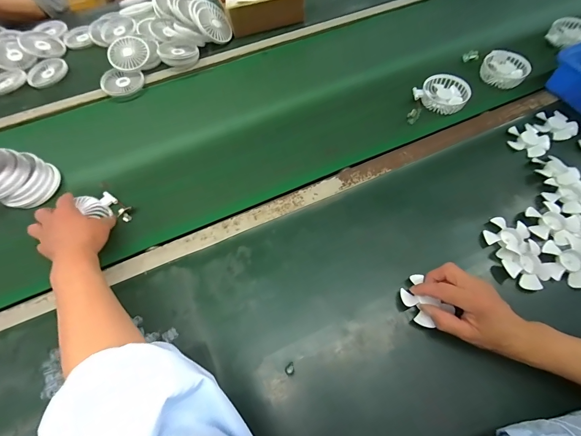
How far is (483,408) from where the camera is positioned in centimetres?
35.7

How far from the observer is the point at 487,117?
0.555 metres

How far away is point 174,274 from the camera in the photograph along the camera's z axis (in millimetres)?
445

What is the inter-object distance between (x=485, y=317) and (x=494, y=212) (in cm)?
20.9

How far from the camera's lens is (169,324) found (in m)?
0.410

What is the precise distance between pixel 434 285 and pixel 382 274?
0.267ft

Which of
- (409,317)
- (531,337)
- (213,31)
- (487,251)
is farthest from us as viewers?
(213,31)

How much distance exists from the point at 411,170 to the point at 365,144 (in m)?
0.231

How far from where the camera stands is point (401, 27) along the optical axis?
0.778 m

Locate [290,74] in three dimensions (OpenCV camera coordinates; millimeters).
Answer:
(0, -354, 712)

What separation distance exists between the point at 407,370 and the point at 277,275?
21.0 centimetres

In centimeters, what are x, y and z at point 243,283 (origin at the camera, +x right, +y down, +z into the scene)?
(-6.8, 9.5, 43.7)

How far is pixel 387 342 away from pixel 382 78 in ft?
2.039

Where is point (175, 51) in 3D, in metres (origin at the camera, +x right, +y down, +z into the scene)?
(-0.263, -0.383, 0.668)

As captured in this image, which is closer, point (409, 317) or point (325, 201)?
point (409, 317)

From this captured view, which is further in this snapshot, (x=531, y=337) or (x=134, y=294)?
(x=134, y=294)

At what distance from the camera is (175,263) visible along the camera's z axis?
17.81 inches

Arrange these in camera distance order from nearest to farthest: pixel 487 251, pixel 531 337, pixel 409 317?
pixel 531 337
pixel 409 317
pixel 487 251

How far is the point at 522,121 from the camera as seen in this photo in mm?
549

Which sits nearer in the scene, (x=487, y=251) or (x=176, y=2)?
(x=487, y=251)

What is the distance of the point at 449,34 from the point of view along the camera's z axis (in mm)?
721

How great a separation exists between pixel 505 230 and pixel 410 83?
0.445m

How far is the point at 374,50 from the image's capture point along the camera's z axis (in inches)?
30.28
